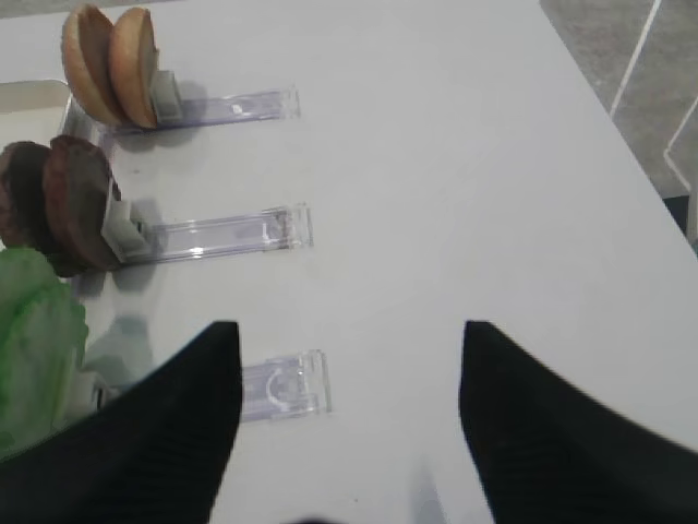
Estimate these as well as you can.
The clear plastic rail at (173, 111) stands 1 inch high.
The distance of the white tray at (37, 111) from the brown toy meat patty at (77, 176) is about 9 inches.
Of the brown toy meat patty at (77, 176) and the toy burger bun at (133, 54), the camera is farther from the toy burger bun.
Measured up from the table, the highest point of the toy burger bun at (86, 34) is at 4 inches.
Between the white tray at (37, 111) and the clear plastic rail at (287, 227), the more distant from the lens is the white tray.
